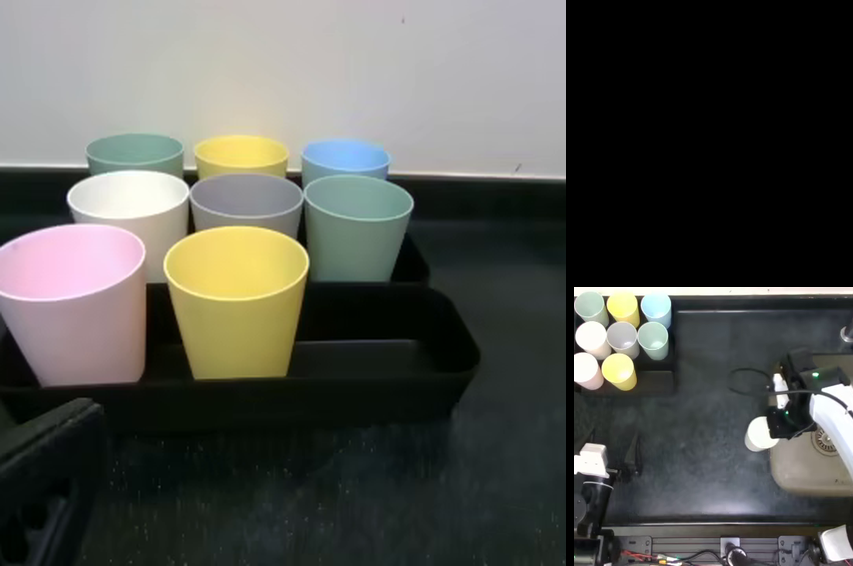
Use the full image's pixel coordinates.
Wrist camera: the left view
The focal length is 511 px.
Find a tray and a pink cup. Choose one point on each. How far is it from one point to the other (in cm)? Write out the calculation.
Tray: pixel (436, 354), depth ~ 34.1 cm
Pink cup: pixel (71, 303), depth ~ 23.5 cm
Gap across the image ~ 19.6 cm
Depth gap = 34.1 - 23.5 = 10.6 cm
Distance = sqrt(gap across the image**2 + depth gap**2) = sqrt(19.6**2 + 10.6**2) = 22.3 cm
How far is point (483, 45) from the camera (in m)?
0.455
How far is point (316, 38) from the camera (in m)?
0.435
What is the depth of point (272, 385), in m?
0.263
